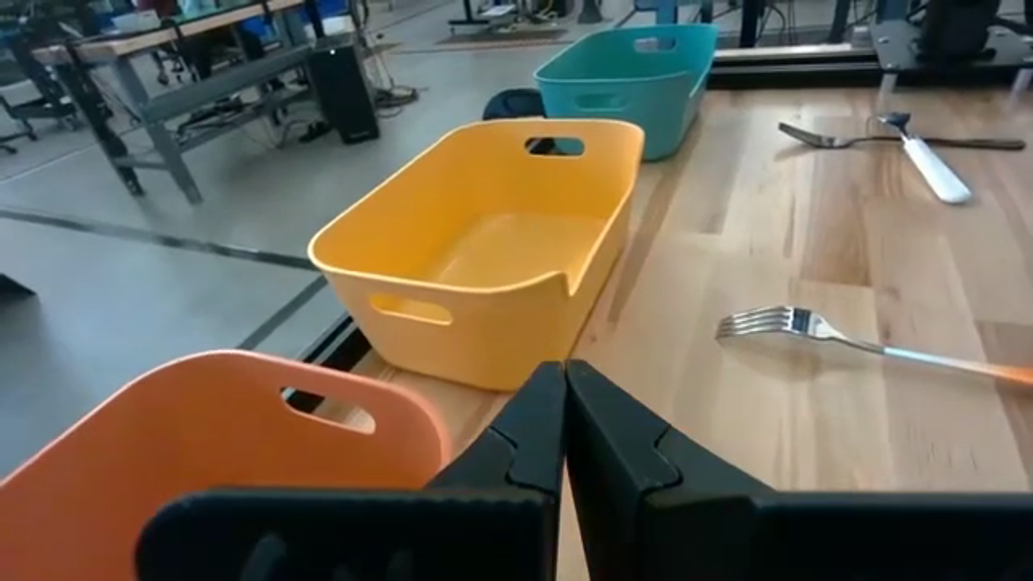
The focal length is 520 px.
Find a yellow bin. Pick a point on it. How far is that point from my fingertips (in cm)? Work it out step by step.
Where the fingertips would meet: at (568, 386), depth ≈ 11.0 cm
Yellow bin: at (486, 242), depth ≈ 39.7 cm
Forward = object depth - fingertip depth = 39.7 - 11.0 = 28.7 cm
Right of the fingertips ≈ -3.5 cm
Down from the fingertips ≈ -5.9 cm
Distance = √(forward² + right² + down²) = √(28.7² + (-3.5)² + (-5.9)²) = 29.5 cm
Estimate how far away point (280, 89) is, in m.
3.844
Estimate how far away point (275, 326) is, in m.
1.903
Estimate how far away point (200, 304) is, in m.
2.101
